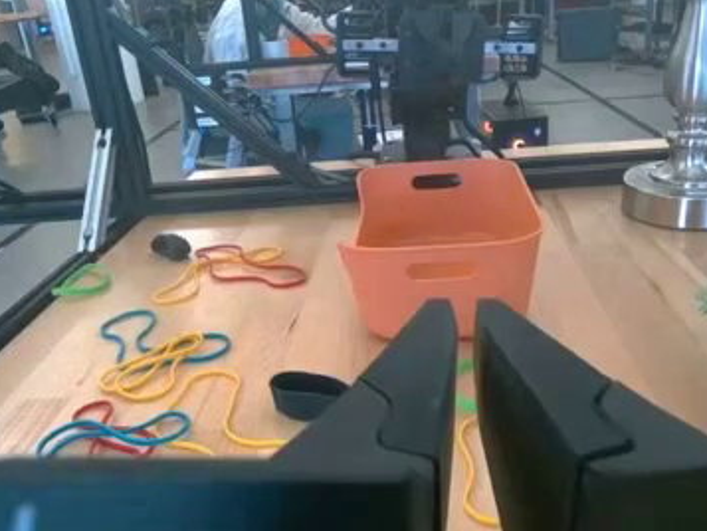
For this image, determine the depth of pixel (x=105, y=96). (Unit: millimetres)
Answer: 720 millimetres
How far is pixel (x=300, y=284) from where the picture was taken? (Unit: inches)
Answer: 23 inches
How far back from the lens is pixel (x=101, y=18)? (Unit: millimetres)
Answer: 691 millimetres
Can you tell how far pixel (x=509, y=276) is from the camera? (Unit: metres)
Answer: 0.41 metres
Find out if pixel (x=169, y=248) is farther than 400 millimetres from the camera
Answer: yes
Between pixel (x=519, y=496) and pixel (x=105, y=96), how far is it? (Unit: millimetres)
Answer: 735 millimetres
